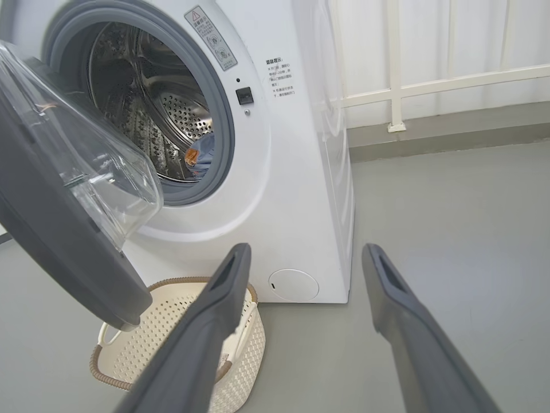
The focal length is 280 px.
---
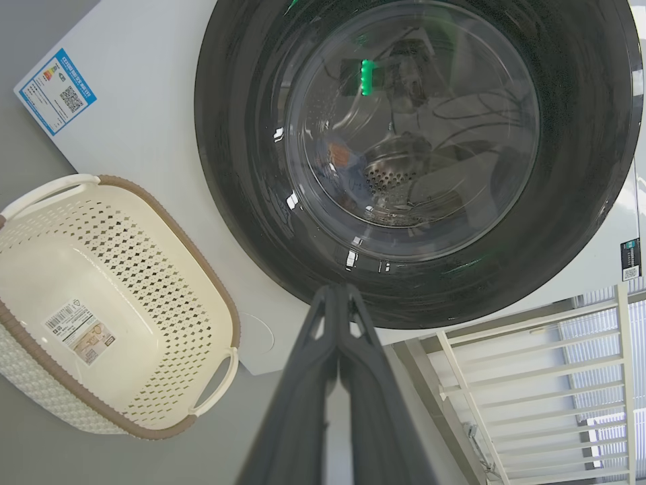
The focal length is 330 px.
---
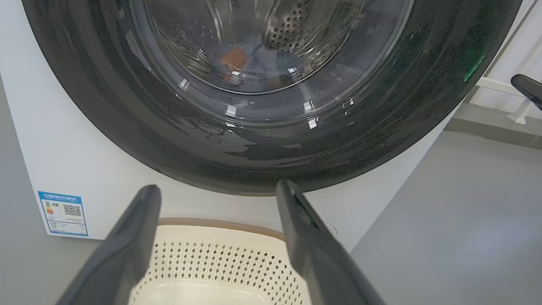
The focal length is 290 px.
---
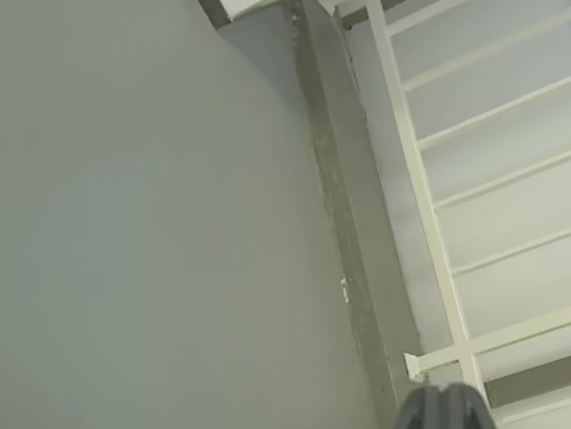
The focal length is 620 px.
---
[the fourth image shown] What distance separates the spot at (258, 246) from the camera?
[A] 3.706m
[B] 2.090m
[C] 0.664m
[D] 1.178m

D

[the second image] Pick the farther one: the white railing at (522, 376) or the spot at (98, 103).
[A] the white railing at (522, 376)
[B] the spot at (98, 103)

A

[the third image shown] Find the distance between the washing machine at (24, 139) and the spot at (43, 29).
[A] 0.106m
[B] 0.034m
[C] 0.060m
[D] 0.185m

D

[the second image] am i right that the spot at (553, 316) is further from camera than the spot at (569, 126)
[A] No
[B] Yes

B

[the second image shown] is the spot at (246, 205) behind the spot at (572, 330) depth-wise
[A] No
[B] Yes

A

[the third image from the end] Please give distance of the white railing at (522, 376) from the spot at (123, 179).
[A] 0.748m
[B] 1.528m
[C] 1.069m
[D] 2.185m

B

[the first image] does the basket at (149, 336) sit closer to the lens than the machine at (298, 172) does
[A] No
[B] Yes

A

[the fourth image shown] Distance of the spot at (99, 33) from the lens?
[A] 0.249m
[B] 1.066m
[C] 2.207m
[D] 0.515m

B

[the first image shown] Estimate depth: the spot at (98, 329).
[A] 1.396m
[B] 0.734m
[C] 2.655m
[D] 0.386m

B

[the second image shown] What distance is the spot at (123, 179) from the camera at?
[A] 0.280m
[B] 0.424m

B

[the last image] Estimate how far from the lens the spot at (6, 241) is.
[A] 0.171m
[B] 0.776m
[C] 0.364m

B

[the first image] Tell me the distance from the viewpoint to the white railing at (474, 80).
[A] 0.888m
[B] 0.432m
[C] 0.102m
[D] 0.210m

A

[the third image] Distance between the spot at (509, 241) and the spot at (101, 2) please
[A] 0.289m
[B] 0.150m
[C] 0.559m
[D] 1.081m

D

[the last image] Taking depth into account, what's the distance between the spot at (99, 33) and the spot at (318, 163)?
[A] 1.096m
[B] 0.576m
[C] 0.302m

B

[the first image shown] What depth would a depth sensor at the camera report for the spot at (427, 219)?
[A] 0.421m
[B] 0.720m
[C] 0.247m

B

